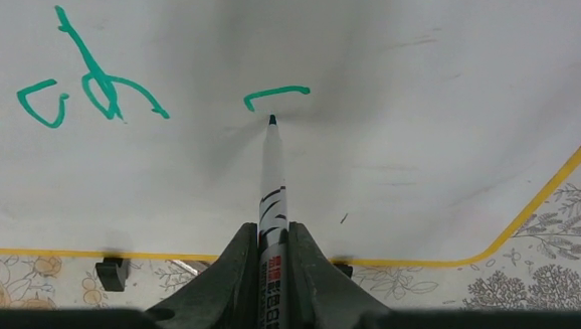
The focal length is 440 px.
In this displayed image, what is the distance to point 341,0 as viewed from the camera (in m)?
0.145

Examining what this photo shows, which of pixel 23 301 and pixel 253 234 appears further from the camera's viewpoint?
pixel 23 301

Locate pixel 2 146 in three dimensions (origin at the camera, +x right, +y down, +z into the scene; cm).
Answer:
(-13.5, -0.9, 19.8)

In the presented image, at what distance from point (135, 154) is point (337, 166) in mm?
98

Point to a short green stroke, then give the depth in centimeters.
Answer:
[278, 91], 17.7 centimeters

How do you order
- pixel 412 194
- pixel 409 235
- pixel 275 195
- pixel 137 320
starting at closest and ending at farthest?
1. pixel 137 320
2. pixel 275 195
3. pixel 412 194
4. pixel 409 235

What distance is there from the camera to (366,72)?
167 mm

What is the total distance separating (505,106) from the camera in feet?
0.597

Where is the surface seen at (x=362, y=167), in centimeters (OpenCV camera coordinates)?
(3.5, 0.2, 21.3)

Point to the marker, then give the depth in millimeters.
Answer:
(272,189), 155 millimeters

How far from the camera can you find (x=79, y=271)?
30.2 cm

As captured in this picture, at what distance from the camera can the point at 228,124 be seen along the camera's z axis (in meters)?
0.192

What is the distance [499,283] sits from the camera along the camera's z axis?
32.4cm

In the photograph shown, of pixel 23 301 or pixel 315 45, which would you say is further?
pixel 23 301

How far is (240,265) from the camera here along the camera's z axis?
102 mm

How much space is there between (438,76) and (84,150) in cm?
16.1

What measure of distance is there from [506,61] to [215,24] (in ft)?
0.354

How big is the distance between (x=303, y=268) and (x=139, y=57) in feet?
0.359

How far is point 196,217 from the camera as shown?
0.827 feet
